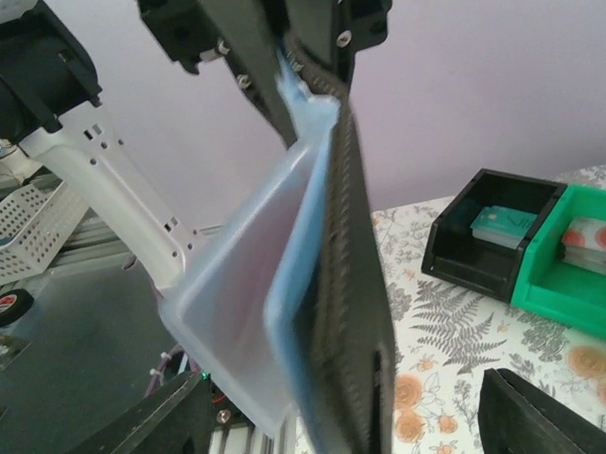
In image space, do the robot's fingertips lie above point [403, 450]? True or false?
true
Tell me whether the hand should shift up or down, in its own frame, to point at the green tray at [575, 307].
down
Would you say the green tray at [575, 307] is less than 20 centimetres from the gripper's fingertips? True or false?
false
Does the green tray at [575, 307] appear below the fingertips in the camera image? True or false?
false
